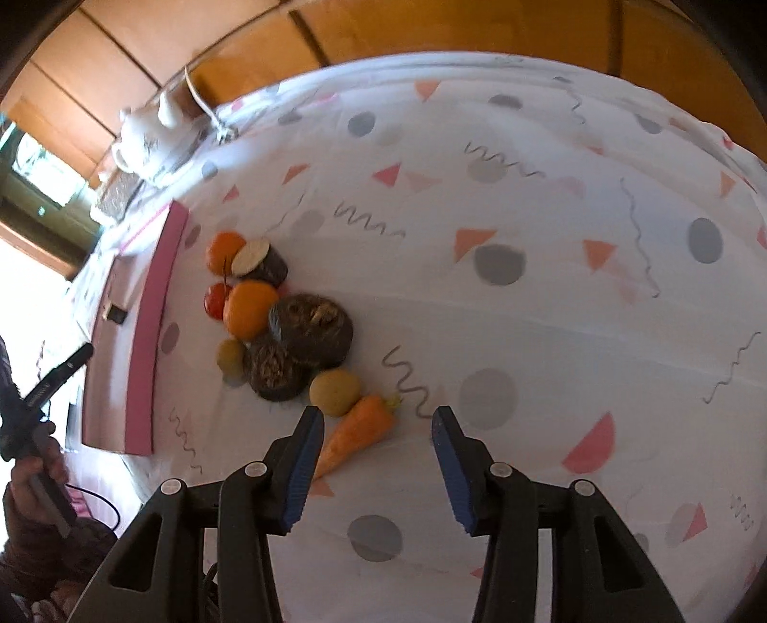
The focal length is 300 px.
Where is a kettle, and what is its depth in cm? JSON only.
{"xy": [166, 150], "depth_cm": 34.6}
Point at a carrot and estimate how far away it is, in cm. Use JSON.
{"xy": [371, 418], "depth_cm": 13.6}
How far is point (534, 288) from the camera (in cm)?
14.6
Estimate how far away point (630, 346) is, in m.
0.117
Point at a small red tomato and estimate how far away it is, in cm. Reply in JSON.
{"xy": [216, 295], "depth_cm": 19.4}
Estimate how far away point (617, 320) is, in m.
0.124
